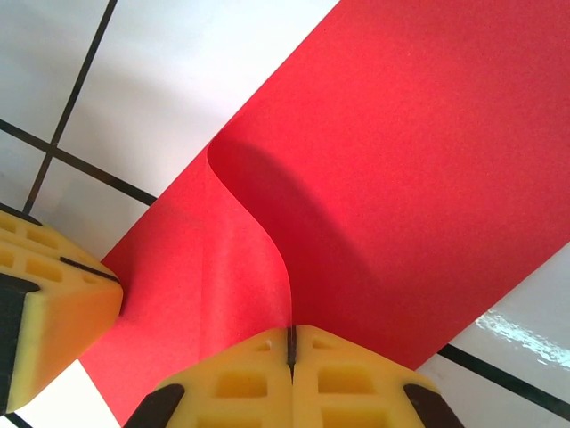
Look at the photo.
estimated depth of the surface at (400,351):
0.10 metres
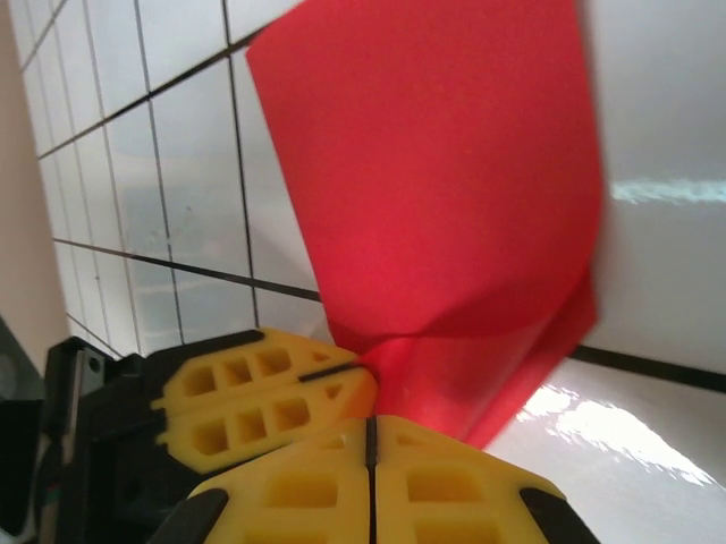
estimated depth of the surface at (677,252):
0.08 metres
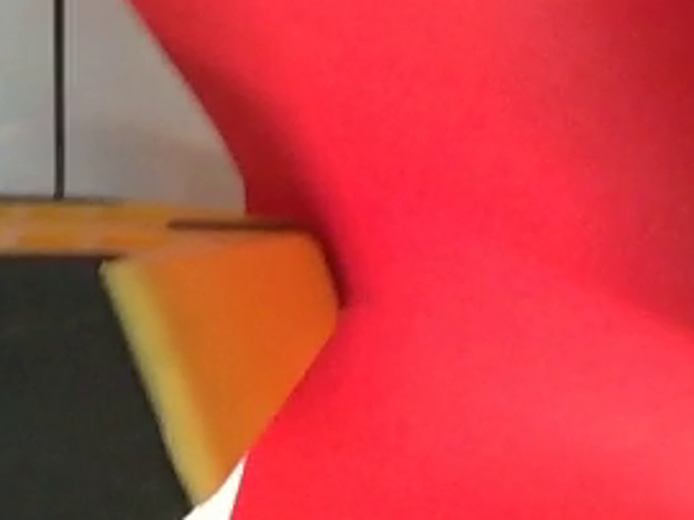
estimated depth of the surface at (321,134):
0.15 metres
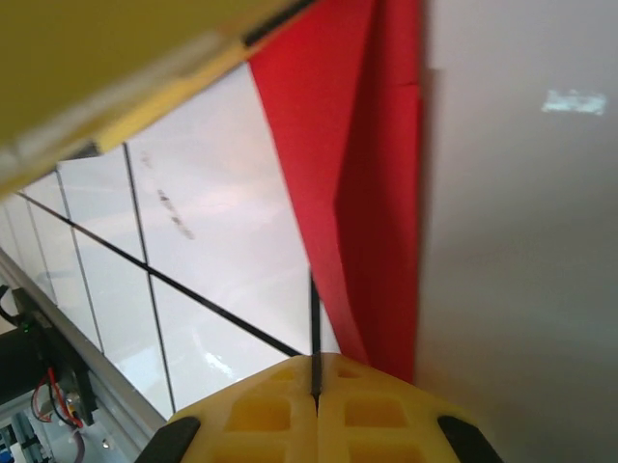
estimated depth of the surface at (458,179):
0.07 metres
